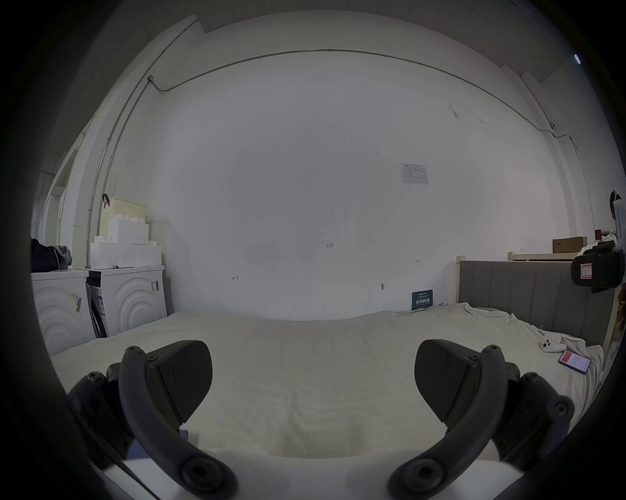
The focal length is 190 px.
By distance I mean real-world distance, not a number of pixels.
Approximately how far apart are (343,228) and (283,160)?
25.21 inches

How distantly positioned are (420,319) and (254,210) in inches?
48.85

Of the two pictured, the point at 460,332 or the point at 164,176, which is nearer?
the point at 460,332

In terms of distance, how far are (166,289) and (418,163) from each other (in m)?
2.274

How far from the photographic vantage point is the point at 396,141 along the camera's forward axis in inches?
46.58

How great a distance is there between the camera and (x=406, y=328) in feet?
2.607

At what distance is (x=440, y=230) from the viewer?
1154mm

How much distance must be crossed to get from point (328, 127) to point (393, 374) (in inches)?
59.87

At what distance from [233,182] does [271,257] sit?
24.54 inches

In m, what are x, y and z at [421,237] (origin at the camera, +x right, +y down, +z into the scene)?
(0.758, -0.089, 1.159)

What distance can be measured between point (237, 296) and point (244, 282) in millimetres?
122

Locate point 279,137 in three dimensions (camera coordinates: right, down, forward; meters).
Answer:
(-0.255, -0.852, 1.207)

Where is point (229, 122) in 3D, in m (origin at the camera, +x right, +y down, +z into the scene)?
(-0.718, -1.090, 1.225)

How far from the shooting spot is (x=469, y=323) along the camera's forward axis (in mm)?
654

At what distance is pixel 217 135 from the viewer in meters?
1.226

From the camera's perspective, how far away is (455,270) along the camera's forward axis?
1.101 meters

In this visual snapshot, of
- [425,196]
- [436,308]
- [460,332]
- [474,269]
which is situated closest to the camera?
[460,332]

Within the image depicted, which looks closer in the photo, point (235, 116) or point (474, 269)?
point (474, 269)

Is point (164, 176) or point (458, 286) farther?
point (164, 176)

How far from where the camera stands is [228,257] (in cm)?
119.7

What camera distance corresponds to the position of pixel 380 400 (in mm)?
363

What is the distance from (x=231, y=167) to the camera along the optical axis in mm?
1214

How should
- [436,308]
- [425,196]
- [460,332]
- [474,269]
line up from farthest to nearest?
[425,196], [436,308], [474,269], [460,332]
